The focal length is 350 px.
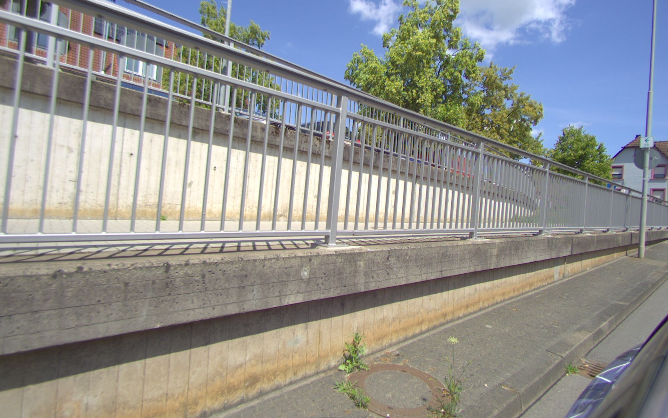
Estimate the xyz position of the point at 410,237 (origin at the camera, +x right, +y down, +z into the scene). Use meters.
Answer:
(0.94, 0.37, 4.04)

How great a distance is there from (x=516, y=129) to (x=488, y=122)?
2.25 m

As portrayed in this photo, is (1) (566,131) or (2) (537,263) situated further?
(1) (566,131)

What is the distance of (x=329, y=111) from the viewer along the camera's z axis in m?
2.87

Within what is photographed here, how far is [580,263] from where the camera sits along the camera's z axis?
7.14m

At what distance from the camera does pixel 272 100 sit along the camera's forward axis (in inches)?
96.9

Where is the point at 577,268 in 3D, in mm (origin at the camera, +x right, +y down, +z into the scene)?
(5000, 1239, 6980)

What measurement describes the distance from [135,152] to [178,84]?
354 cm

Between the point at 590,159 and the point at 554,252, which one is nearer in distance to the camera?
the point at 554,252

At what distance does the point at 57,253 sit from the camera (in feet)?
6.42

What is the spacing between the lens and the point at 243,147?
20.2ft

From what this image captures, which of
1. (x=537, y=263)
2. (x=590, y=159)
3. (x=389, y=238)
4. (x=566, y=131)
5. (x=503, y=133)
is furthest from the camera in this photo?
(x=566, y=131)

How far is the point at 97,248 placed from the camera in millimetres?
2114

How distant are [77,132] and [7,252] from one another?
11.2 feet

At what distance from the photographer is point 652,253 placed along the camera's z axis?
10.4m

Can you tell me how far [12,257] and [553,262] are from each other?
23.1 feet

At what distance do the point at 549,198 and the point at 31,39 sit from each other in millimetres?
6970

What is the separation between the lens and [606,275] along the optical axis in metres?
6.79

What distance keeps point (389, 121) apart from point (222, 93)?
1.65m

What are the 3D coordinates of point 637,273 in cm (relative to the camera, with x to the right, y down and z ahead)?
(647, 138, 726)

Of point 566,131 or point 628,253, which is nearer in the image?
point 628,253

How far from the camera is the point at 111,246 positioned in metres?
2.15

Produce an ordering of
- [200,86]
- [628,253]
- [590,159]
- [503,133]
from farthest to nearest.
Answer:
[590,159]
[503,133]
[628,253]
[200,86]
